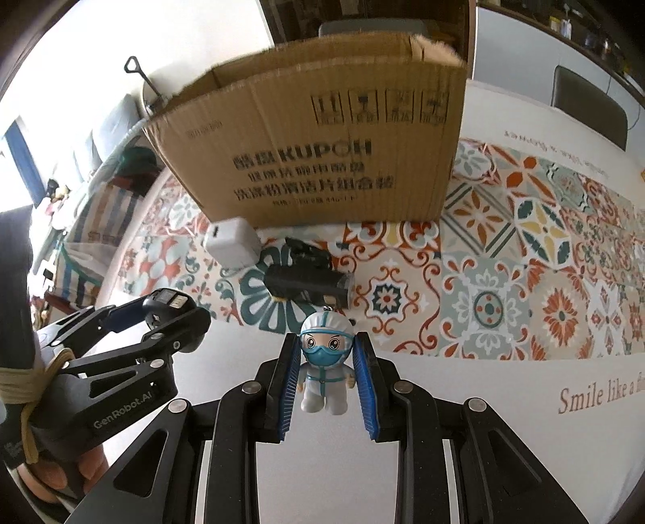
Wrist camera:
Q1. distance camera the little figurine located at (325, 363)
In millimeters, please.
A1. 106

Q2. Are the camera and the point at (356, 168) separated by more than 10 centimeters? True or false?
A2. true

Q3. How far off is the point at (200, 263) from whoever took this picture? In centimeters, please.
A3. 25.6

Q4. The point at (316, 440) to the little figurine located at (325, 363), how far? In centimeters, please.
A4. 10.5

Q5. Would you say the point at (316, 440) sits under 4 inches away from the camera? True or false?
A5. false

